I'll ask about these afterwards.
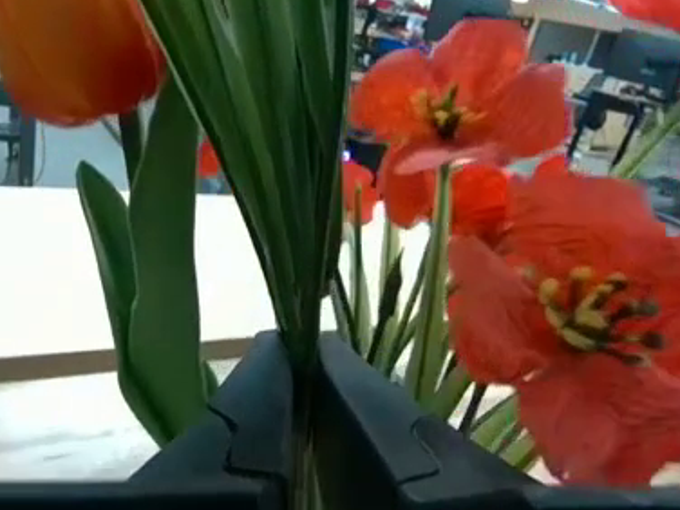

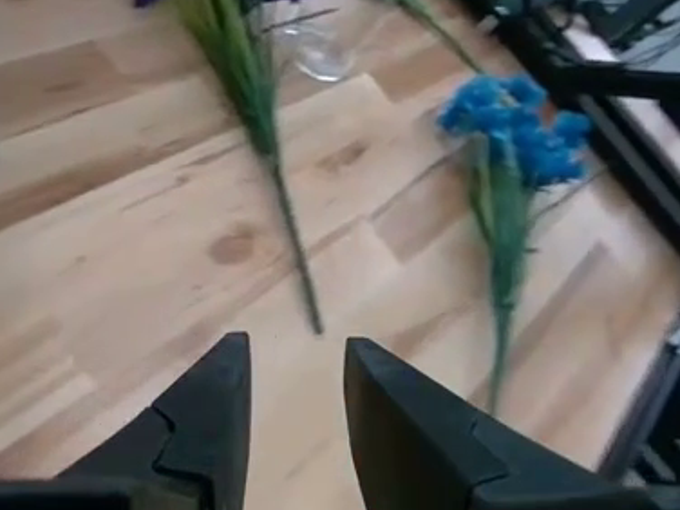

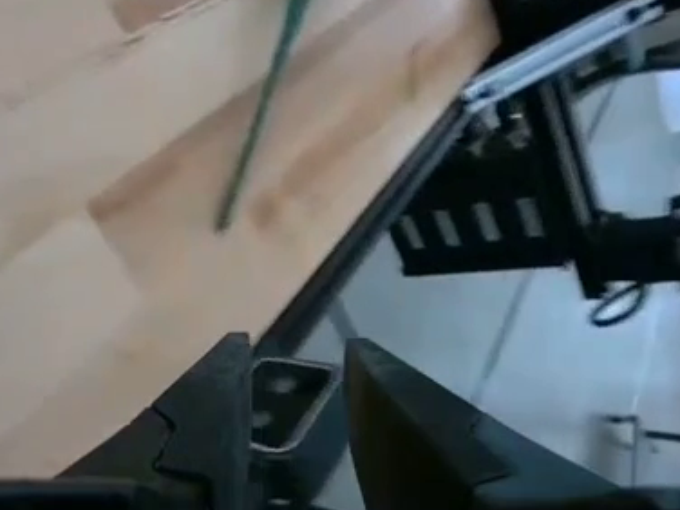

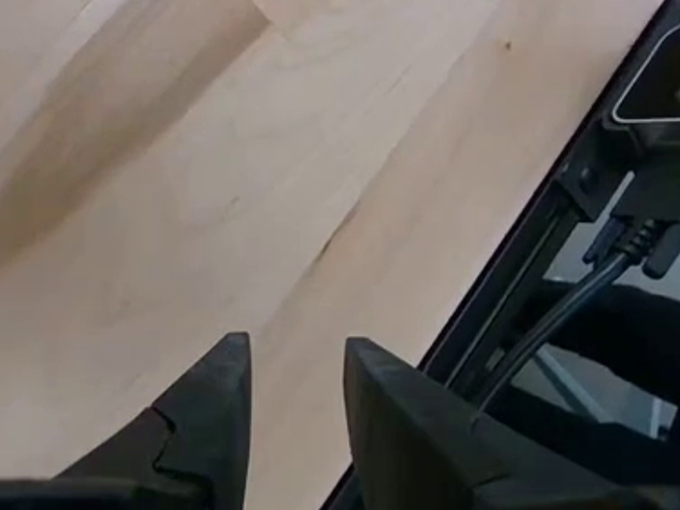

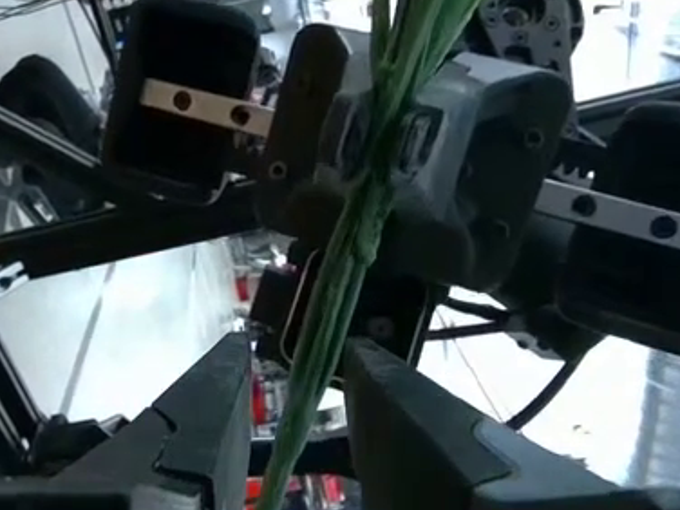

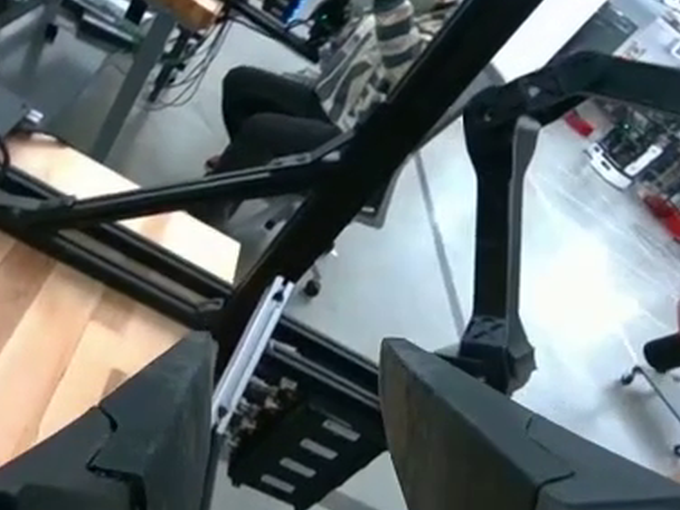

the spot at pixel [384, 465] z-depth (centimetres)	197
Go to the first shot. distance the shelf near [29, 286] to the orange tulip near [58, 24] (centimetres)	21
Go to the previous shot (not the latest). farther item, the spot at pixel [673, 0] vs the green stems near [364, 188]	spot at pixel [673, 0]
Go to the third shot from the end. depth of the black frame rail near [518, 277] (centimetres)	20
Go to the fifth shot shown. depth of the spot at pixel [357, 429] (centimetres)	10
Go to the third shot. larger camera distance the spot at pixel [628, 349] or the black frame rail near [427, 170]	spot at pixel [628, 349]
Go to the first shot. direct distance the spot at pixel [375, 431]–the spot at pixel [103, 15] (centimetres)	7
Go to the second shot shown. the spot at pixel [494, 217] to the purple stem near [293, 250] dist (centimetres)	17
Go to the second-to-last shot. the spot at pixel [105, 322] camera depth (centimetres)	341
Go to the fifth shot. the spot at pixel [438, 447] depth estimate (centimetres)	7
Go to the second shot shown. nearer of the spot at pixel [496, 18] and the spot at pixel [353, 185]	spot at pixel [353, 185]
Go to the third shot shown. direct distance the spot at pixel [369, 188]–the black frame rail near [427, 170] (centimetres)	7
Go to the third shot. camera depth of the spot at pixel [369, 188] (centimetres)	35
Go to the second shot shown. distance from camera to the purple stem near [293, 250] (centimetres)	35
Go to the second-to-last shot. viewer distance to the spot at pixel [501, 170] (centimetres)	16
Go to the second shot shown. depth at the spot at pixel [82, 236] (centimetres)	28
